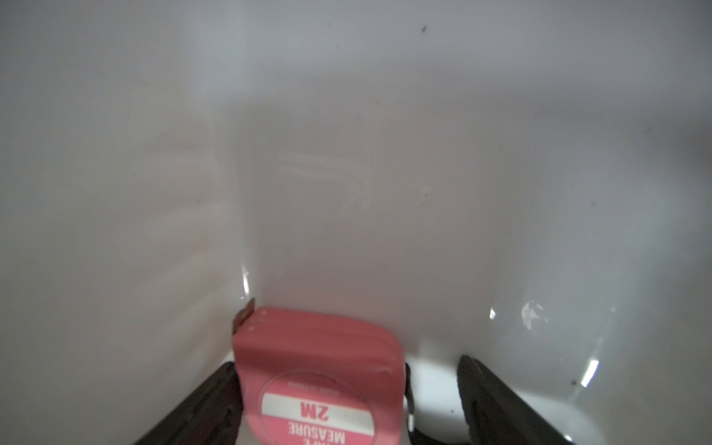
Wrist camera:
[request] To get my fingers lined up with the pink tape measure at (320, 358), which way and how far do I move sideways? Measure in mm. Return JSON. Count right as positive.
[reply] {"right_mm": -10}
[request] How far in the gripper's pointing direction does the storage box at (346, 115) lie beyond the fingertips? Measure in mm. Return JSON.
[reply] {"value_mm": 17}
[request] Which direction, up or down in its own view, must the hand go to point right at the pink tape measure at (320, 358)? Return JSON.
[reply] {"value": "up"}
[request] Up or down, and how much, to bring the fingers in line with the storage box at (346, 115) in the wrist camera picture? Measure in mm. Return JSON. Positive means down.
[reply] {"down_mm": -84}
